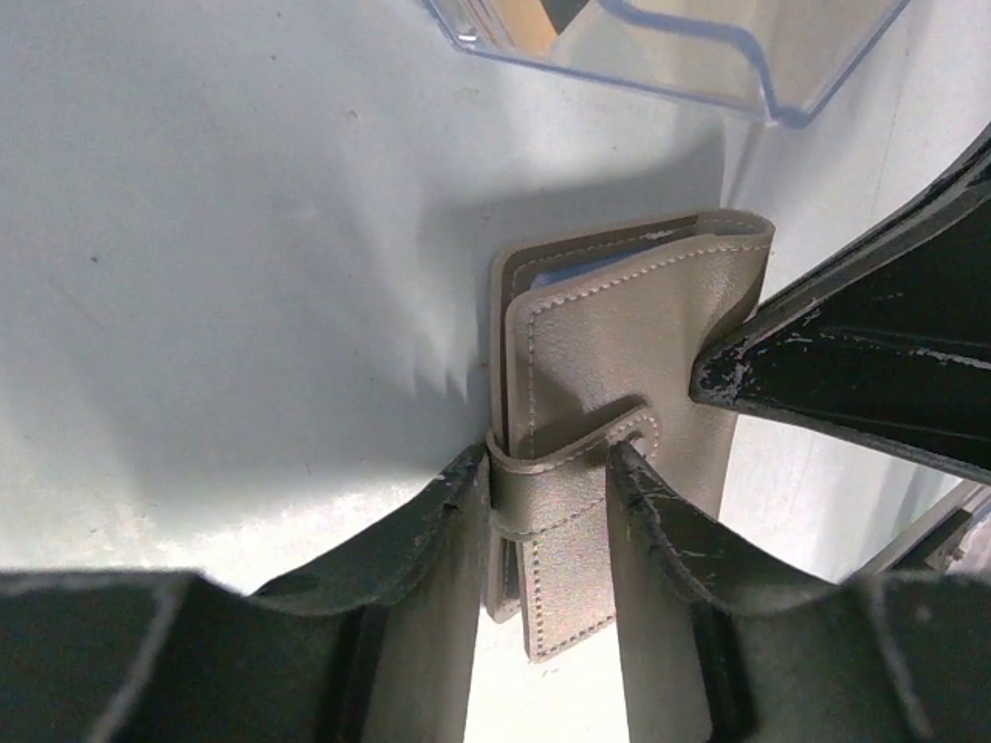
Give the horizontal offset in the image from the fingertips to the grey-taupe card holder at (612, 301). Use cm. Close to 1.5cm right.
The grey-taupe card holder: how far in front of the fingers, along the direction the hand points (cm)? 2.1cm.
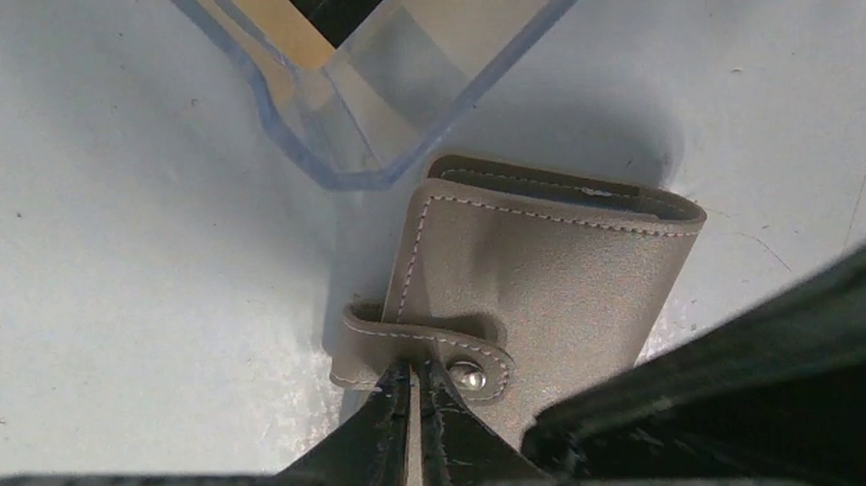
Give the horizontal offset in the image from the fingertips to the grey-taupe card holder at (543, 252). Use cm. Close to 3.0cm right.
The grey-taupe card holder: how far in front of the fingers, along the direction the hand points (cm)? 1.7cm.
